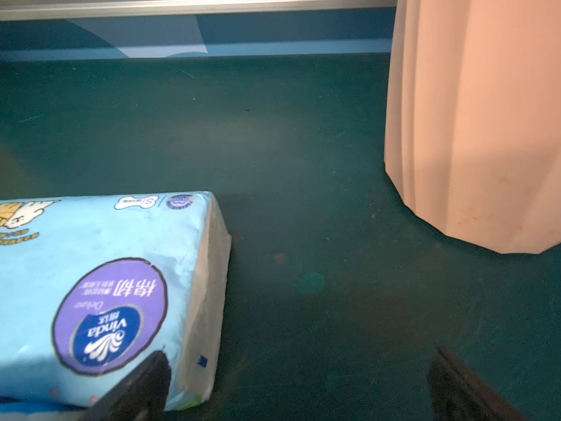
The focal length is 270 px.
If a tracker's offset is estimated x minus true x (rightward positive), and it put the estimate on the flowerpot when the truth was the paler tissue pack, is the offset positive or negative?
A) negative B) positive
B) positive
Which way should the camera pan to bring the flowerpot to the middle of the frame: left or right?
A) right B) left
A) right
If a tool sits on the right side of the paler tissue pack in the camera's view and pushes it sideways, will the paler tissue pack move away from the gripper?
A) yes B) no
A) yes
Measuring in pixels up from the bottom edge of the photo, is the flowerpot at a lesser height than the paler tissue pack?
A) no B) yes
A) no
